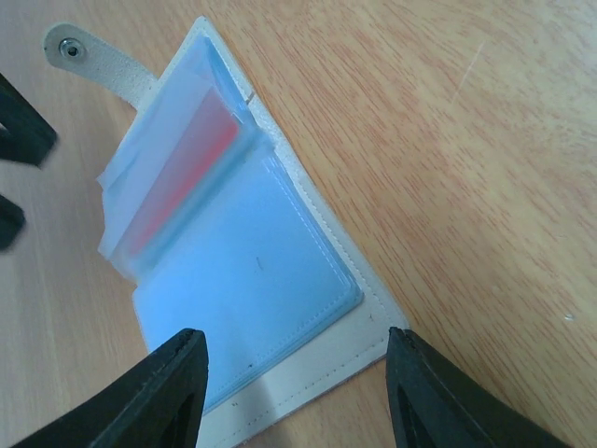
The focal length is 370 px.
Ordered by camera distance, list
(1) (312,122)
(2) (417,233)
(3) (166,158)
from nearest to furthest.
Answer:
1. (2) (417,233)
2. (1) (312,122)
3. (3) (166,158)

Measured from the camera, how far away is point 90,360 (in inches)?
7.96

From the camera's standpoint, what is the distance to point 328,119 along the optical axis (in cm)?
12.0

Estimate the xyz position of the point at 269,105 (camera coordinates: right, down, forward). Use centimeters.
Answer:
(-1.0, -4.4, 13.7)

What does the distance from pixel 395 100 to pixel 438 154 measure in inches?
0.86

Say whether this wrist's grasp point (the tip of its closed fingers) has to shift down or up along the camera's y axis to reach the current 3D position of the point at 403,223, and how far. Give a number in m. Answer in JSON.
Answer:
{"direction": "up", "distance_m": 0.033}

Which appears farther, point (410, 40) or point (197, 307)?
point (197, 307)

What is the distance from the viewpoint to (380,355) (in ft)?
0.33

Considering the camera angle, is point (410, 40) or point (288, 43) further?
point (288, 43)

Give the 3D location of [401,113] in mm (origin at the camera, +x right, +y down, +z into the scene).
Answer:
(31, -31, 105)

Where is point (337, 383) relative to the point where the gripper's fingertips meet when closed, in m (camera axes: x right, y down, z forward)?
(0.012, 0.014, 0.012)

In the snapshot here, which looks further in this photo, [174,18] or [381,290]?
[174,18]

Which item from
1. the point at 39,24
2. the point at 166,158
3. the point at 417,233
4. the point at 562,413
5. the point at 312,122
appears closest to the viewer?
the point at 562,413

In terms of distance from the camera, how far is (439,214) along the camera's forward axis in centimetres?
9.5

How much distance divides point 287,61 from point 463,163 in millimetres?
76

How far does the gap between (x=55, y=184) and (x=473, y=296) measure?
0.918 ft

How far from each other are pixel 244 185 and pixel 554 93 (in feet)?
0.31

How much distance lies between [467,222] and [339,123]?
0.166 feet

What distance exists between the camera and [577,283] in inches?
3.01

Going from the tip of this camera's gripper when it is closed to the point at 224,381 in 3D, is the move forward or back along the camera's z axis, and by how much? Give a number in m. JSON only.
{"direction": "forward", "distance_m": 0.035}

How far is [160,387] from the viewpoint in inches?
2.58

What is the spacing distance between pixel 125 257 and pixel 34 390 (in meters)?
0.15

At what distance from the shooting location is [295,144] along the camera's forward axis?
0.419 feet

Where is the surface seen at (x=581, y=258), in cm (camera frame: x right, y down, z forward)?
(6.1, 0.8, 7.6)

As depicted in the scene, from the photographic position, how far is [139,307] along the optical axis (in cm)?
16.9

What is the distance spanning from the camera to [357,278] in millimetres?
107

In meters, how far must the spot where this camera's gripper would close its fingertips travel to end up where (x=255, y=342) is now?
0.03
